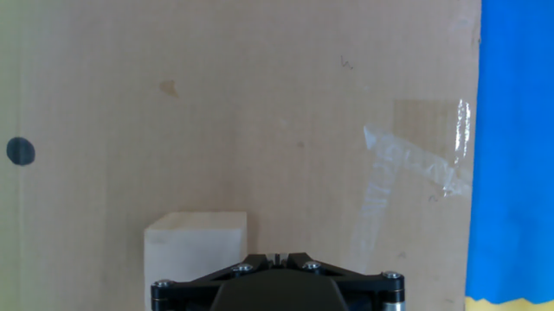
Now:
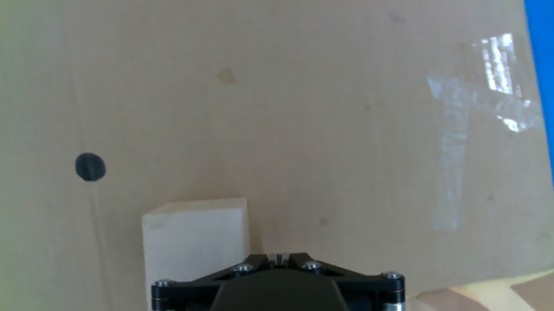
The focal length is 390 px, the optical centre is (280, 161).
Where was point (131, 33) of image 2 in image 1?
[82, 28]
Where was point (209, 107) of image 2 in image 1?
[146, 115]
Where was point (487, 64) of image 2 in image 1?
[427, 125]
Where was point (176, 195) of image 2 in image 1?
[98, 194]
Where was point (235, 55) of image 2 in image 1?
[180, 69]
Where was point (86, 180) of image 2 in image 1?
[15, 163]
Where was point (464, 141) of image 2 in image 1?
[387, 196]
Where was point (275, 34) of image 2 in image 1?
[223, 56]
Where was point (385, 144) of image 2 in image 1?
[310, 184]
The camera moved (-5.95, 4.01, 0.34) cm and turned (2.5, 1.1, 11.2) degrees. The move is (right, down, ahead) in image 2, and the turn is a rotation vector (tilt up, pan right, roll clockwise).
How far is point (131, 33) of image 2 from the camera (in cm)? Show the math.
Same point in image 1: (82, 28)
Lens distortion: small
Without the rotation = (82, 28) rotated by (-2.5, -1.1, -11.2) degrees = (54, 87)
Parallax in x = 54 - 131 = -77 px
Pixels from centre = 54 - 280 = -226 px
Depth = (focal length · move right - pixels from centre · move ahead) / parallax = (390 · (-5.95) - (-226) · 0.34) / (-77) = (-2320.5 - (-76.84)) / (-77) = -2243.66 / (-77) = 29.1 cm
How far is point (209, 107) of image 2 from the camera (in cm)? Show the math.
Same point in image 1: (146, 115)
Lens distortion: small
Without the rotation = (146, 115) rotated by (-2.5, -1.1, -11.2) degrees = (133, 160)
Parallax in x = 133 - 209 = -76 px
Pixels from centre = 133 - 280 = -147 px
Depth = (focal length · move right - pixels from centre · move ahead) / parallax = (390 · (-5.95) - (-147) · 0.34) / (-76) = (-2320.5 - (-49.98)) / (-76) = -2270.52 / (-76) = 29.9 cm
